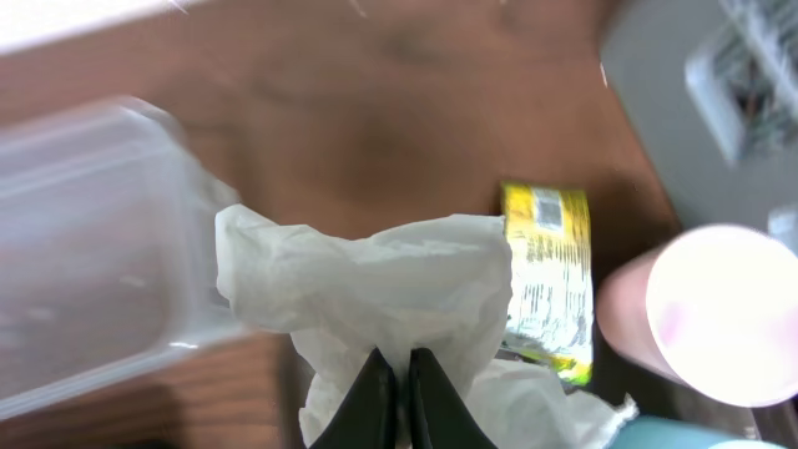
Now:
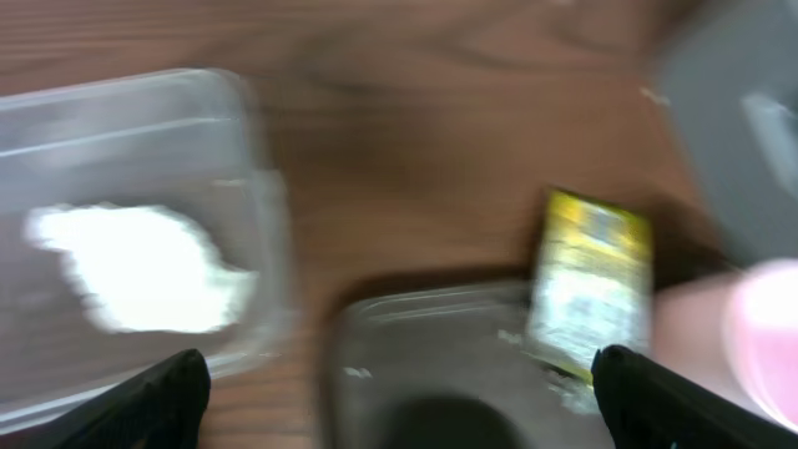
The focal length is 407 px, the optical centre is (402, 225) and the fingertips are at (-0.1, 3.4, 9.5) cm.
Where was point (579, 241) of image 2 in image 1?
[531, 231]
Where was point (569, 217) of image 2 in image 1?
[520, 210]
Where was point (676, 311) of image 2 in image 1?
[616, 292]
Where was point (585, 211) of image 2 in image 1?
[534, 202]
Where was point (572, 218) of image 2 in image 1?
[523, 210]
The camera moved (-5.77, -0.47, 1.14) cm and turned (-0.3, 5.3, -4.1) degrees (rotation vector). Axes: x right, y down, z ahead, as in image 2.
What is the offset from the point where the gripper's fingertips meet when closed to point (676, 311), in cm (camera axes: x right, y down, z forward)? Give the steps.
Same point in image 1: (616, 292)
Lens distortion: small
Without the rotation = (616, 292) rotated by (0.3, -5.3, 4.1) degrees = (565, 300)
Parallax in x = 565 - 676 = -111 px
Pixels from centre = 565 - 402 = 163 px
Depth = (focal length · move right - pixels from centre · move ahead) / parallax = (407 · (-5.77) - 163 · 1.14) / (-111) = (-2348.39 - 185.82) / (-111) = -2534.21 / (-111) = 22.8 cm
Right of the camera ≈ 15.5 cm
Down from the camera ≈ 4.9 cm
Offset = (right, down, depth) - fingertips = (15.5, 4.9, 22.8) - (-0.1, 3.4, 9.5) = (15.6, 1.5, 13.3) cm
Would the fingertips close on that exact spot? no
